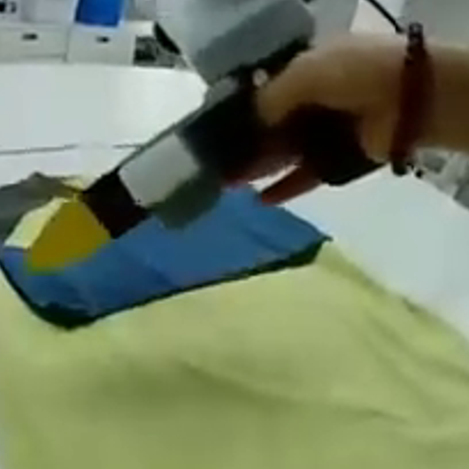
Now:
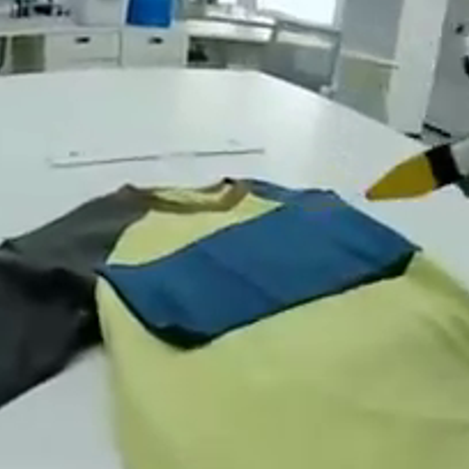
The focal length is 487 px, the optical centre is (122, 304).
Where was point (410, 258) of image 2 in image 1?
[319, 247]
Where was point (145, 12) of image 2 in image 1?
[95, 11]
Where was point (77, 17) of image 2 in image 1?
[24, 13]
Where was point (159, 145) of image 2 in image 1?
[80, 137]
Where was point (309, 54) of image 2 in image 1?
hidden
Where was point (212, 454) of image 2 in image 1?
[82, 430]
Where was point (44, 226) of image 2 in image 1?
out of view
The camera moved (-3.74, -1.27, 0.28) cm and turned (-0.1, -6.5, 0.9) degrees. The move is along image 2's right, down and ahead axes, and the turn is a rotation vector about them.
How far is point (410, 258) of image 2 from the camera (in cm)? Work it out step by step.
Match in image 1: (319, 247)
Lens distortion: too large to triangulate
Depth ≈ 39.1 cm
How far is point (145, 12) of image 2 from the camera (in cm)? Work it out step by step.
Match in image 1: (95, 11)
Lens distortion: too large to triangulate
Depth ≈ 241.7 cm
